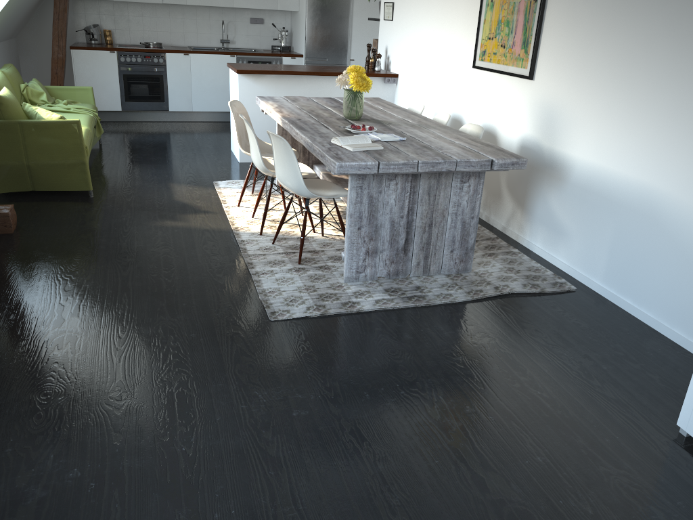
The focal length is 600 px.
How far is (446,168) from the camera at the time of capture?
10.6ft

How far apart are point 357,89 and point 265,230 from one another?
46.3 inches

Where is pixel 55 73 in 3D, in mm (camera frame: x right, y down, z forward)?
(-3614, -2318, 7462)

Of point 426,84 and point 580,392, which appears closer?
point 580,392

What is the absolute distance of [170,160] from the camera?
6063mm

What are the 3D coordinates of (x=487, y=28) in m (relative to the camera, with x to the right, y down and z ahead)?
(1.07, -1.76, 4.56)

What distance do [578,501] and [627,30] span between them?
253 centimetres

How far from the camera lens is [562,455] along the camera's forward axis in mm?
2244

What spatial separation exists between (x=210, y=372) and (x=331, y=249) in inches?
63.2

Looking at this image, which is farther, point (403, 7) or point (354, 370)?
point (403, 7)

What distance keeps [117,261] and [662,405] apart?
9.97ft

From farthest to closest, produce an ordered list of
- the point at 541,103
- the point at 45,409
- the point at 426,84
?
1. the point at 426,84
2. the point at 541,103
3. the point at 45,409

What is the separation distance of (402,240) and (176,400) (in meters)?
1.67

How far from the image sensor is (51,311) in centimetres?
305

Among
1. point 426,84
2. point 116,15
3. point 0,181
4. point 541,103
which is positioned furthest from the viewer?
point 116,15

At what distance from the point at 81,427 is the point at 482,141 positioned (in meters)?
2.74

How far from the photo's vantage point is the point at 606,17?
3.43 metres

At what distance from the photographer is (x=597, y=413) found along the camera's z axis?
2501 millimetres

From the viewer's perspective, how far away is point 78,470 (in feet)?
6.69

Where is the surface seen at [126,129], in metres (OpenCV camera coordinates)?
(-2.71, -1.60, 7.39)

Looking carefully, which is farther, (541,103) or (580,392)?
(541,103)

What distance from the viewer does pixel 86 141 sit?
4.85 m

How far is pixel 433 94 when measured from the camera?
554 centimetres
